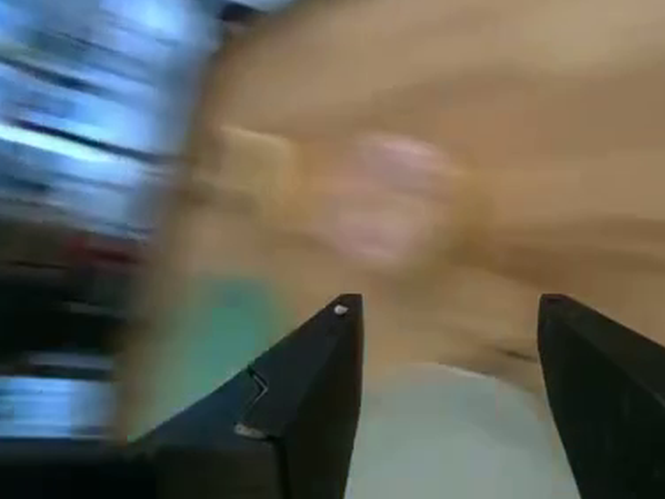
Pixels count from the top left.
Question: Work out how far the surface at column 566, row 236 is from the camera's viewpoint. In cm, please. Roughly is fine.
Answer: 24cm

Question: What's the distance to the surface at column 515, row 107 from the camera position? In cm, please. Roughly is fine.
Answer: 28cm

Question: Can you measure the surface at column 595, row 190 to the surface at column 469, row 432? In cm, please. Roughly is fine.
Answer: 12cm

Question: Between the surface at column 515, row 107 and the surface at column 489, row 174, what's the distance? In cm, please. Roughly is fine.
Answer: 4cm

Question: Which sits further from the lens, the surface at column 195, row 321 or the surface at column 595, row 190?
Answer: the surface at column 195, row 321

